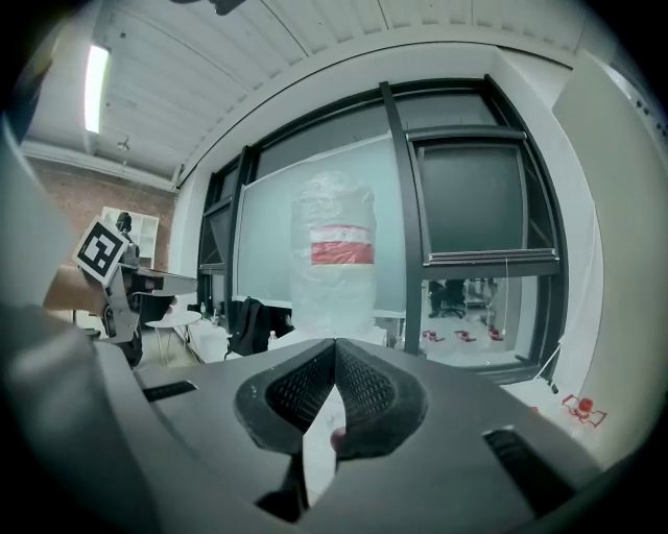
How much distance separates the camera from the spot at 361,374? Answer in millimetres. Close to 75 mm.
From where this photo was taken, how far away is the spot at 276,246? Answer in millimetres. About 1292 mm from the camera.
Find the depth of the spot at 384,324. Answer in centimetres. Close to 89.3 cm.
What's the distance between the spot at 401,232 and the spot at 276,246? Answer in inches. Looks like 38.7 in.
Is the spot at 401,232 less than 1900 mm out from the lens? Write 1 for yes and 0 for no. 1
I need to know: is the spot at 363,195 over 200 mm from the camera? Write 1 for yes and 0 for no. 1
